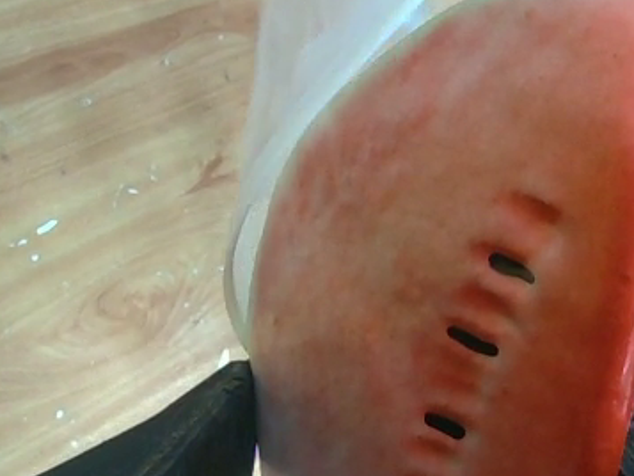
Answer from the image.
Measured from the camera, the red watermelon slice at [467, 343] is 9.2 cm away.
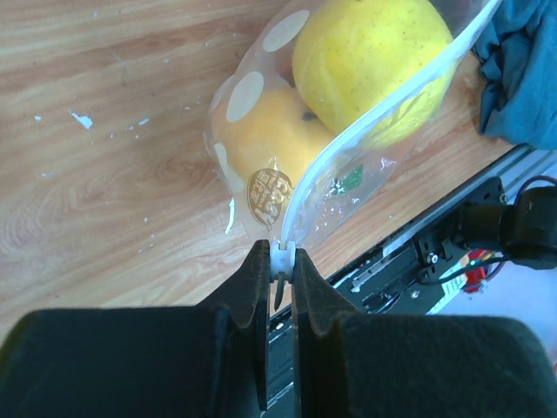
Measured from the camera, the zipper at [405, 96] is 13.3 cm away.
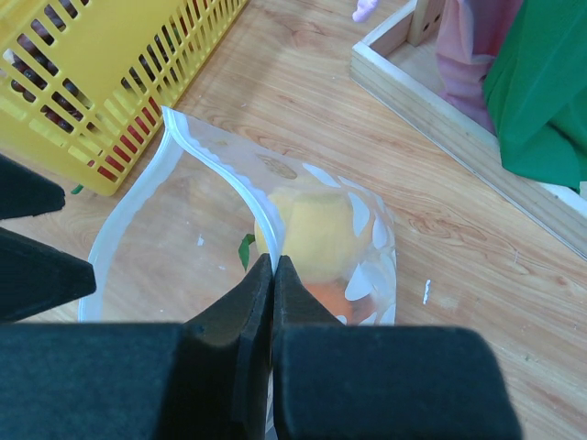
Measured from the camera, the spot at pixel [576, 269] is 36.3 cm away.
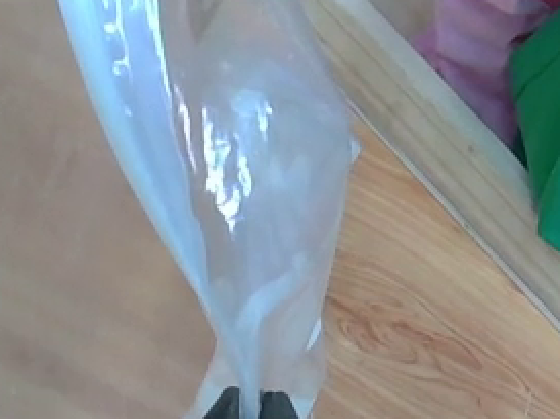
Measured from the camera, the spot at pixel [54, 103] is 40.4 cm away.
